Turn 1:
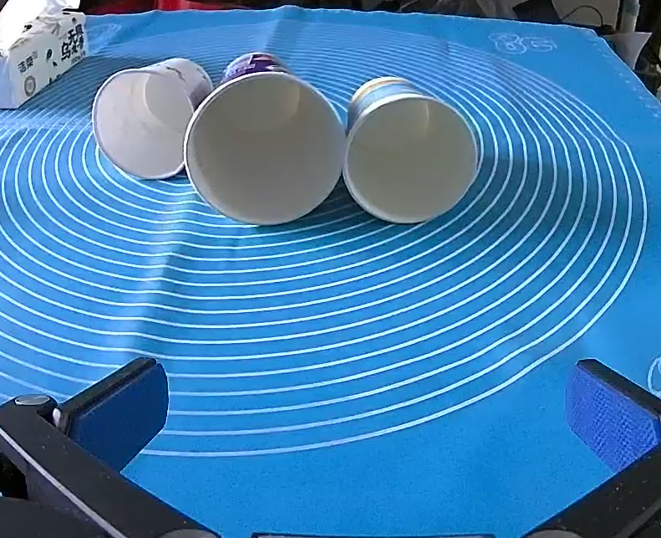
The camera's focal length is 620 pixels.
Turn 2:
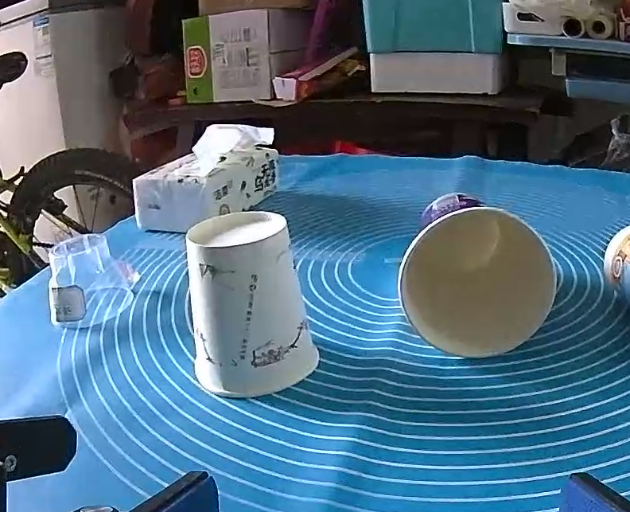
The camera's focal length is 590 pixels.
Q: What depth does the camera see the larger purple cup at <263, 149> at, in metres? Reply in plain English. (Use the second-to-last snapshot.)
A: About 0.302 metres from the camera.
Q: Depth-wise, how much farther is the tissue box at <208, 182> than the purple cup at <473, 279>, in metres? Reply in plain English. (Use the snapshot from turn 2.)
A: About 0.216 metres further away.
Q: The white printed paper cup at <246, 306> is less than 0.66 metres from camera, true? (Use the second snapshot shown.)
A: yes
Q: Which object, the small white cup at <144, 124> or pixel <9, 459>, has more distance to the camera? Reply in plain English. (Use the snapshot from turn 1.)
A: It's the small white cup at <144, 124>.
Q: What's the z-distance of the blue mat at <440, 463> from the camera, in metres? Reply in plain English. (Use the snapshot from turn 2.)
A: Its depth is about 0.229 metres.
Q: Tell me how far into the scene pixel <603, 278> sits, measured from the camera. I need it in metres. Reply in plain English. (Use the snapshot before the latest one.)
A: The depth is 0.285 metres.
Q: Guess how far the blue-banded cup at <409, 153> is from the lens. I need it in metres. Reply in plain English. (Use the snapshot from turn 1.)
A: Approximately 0.305 metres.
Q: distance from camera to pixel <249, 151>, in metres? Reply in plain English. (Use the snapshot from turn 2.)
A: It's 0.579 metres away.
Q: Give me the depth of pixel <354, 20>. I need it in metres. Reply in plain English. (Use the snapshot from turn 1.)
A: About 0.638 metres.
